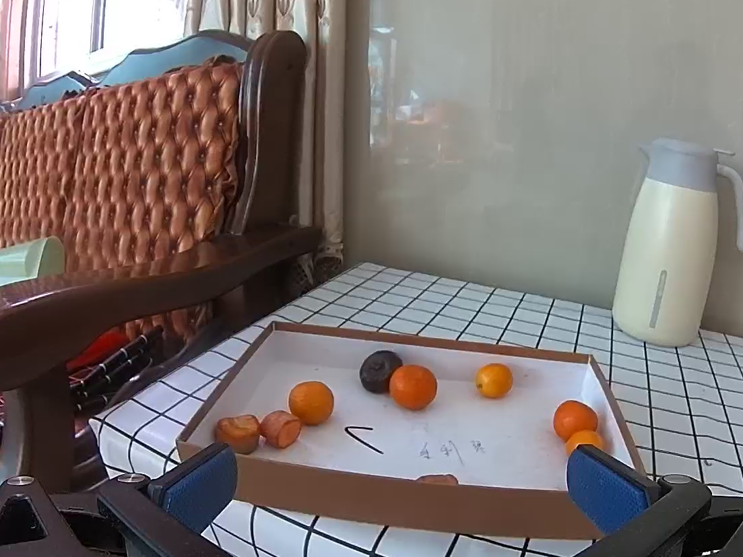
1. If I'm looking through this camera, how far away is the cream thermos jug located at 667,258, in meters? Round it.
0.58 m.
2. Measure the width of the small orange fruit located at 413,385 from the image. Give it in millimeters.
42 mm.
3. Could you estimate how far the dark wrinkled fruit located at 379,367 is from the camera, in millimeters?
475 mm.
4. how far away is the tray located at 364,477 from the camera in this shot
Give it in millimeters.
309 mm.
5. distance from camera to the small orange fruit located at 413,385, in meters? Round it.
0.45 m.
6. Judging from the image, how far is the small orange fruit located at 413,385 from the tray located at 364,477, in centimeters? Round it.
15 cm.
